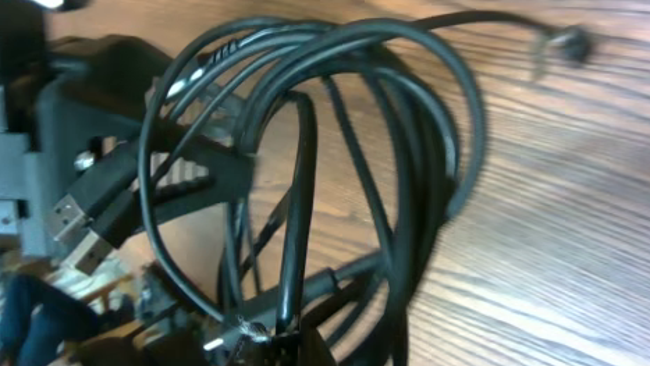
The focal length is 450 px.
Relative to the camera, the surface at (x=546, y=266) sits at a depth of 271 mm.
The estimated depth of the surface at (x=369, y=123) from the camera is 331 mm.
The surface at (x=156, y=32) sits 488 mm from the camera.
Between the surface at (x=517, y=22) and the surface at (x=156, y=32), the distance is 383 mm.
In this image, the depth of the surface at (x=517, y=22) is roughly 252 mm.
The camera sees the surface at (x=117, y=73) at a depth of 219 mm.
From the lens, the surface at (x=441, y=266) is about 317 mm away.
Looking through the camera, the surface at (x=472, y=39) is about 270 mm away.
